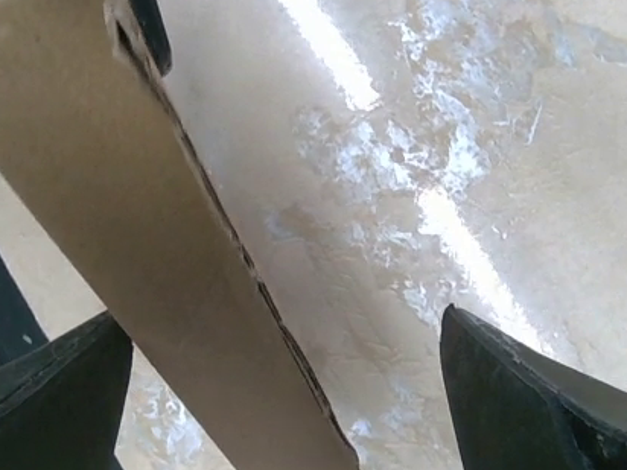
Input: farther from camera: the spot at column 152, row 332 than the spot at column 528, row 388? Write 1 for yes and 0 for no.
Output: 1
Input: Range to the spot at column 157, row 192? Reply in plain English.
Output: I'd estimate 109 mm.
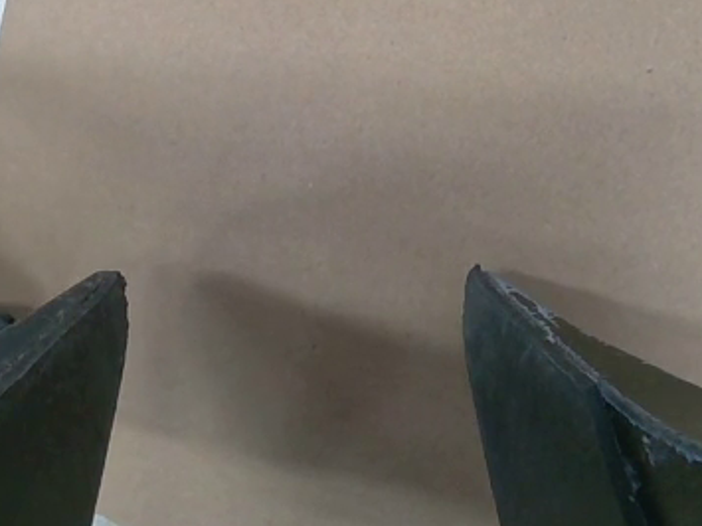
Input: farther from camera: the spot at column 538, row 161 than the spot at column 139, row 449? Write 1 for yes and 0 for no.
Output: 0
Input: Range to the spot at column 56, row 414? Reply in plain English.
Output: I'd estimate 107 mm.
